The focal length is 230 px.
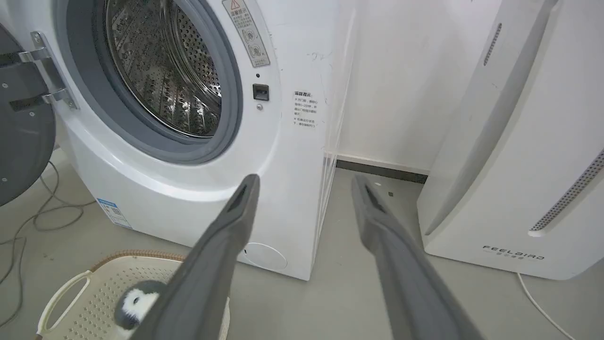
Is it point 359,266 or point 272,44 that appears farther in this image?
point 359,266

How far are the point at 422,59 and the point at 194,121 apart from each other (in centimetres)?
70.7

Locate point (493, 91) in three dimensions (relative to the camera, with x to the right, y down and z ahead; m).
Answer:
(0.364, -0.145, 0.431)

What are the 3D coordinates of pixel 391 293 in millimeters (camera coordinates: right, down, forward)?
(27, 38, 70)

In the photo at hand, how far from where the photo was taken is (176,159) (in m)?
0.455

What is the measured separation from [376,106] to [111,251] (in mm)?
928

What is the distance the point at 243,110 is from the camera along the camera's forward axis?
35.2 cm

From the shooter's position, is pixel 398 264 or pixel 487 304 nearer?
pixel 398 264

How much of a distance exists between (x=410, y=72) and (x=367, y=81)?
5.01 inches

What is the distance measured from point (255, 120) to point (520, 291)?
0.800 metres

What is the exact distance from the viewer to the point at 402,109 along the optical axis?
0.779m

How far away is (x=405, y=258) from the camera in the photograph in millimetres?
72

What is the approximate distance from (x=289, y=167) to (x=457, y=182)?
0.417 meters

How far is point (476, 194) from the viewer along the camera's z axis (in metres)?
0.488

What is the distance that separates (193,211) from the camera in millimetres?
514

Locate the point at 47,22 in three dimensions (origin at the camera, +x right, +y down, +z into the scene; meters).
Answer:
(-0.415, -0.237, 0.349)

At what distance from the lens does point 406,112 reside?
77.8 cm

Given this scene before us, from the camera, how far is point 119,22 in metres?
0.559

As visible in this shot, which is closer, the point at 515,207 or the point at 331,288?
the point at 515,207

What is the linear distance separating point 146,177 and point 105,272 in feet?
0.688

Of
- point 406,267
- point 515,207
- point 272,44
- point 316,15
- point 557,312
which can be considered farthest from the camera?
point 557,312

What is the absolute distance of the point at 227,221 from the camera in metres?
0.081

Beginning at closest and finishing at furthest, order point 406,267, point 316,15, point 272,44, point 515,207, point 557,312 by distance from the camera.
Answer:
point 406,267, point 316,15, point 272,44, point 515,207, point 557,312
